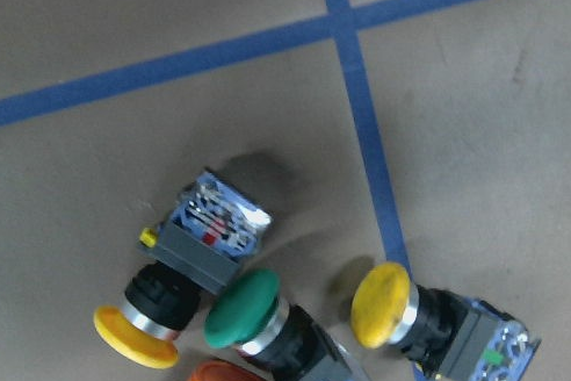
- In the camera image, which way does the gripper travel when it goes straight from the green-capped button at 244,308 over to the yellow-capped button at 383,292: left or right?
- right
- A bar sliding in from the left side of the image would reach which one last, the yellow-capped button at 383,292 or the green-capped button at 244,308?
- the yellow-capped button
